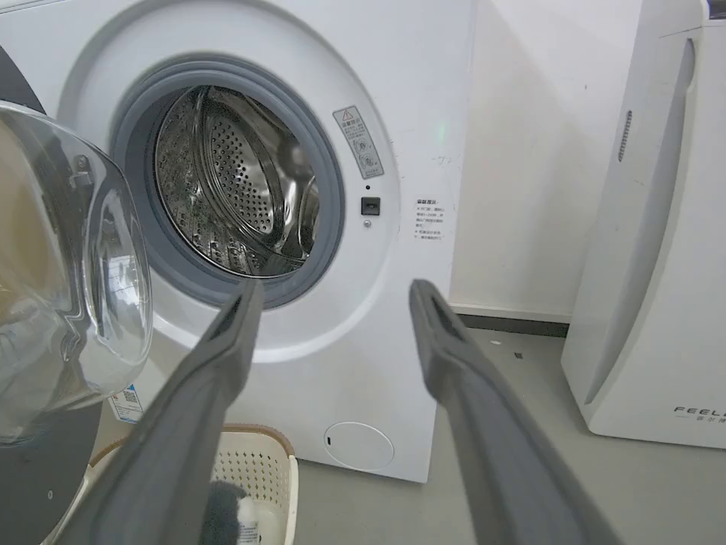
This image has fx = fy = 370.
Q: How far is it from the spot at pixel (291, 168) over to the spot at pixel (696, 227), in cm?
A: about 69.5 cm
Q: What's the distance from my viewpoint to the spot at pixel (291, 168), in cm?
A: about 81.7 cm
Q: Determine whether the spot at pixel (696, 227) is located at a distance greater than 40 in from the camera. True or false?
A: false
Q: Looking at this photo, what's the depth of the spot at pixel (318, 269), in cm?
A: about 48.8 cm
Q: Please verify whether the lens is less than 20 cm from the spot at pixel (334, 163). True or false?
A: false
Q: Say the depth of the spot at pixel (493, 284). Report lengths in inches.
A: about 38.7 in
